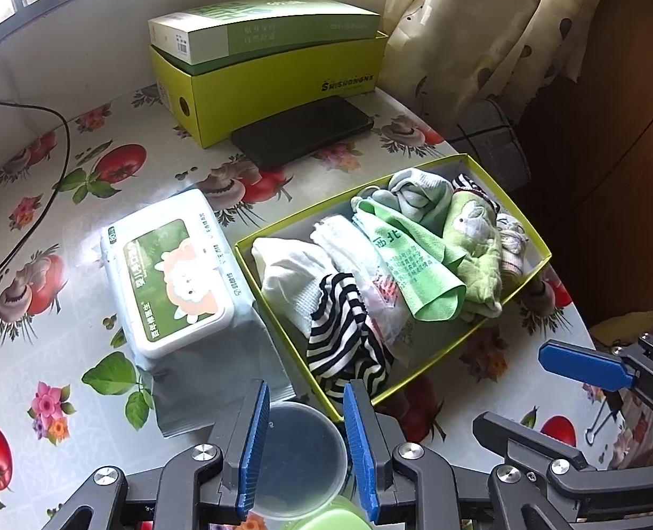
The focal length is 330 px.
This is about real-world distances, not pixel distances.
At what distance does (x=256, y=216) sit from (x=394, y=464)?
10.31 inches

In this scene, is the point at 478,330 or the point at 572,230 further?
the point at 572,230

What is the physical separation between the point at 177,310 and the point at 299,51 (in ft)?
0.995

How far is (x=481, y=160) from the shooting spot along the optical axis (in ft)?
2.129

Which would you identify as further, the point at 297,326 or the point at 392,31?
the point at 392,31

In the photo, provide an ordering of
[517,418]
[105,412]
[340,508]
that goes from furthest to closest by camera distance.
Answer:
[517,418] > [105,412] > [340,508]

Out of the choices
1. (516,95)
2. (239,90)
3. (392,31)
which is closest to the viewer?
(239,90)

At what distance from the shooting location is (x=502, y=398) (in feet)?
0.815

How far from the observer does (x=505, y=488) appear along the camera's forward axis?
0.188ft

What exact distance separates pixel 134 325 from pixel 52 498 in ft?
0.628

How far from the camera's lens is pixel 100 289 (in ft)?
0.800

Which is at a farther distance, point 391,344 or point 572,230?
point 572,230

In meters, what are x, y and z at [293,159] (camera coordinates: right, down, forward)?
(-0.034, -0.116, 0.343)

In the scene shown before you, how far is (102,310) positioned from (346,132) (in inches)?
12.65

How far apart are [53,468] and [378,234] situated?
32.8cm

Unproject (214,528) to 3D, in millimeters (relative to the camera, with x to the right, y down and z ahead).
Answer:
(-79, 188, 169)

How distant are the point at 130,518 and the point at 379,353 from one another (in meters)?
0.177

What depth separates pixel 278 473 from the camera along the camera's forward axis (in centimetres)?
15.2

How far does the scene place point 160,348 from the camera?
168 millimetres

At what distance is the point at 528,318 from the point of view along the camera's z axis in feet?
0.961

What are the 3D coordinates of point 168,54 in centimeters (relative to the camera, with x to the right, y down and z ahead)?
(-16.4, -24.0, 27.6)

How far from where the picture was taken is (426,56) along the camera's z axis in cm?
40.1

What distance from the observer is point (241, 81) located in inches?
11.76
